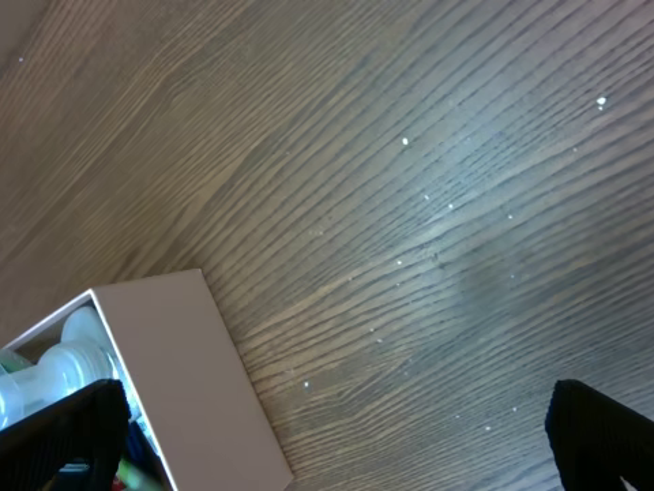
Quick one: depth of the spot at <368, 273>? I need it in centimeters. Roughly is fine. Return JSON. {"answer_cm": 31}
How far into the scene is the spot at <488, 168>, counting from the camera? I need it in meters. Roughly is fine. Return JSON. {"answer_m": 0.28}
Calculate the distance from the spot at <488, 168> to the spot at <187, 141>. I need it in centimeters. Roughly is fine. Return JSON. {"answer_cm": 24}
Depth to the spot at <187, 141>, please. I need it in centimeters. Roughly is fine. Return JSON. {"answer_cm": 37}
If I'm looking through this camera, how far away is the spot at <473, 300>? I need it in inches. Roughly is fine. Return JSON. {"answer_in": 11}
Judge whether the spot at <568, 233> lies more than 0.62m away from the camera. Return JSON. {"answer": false}
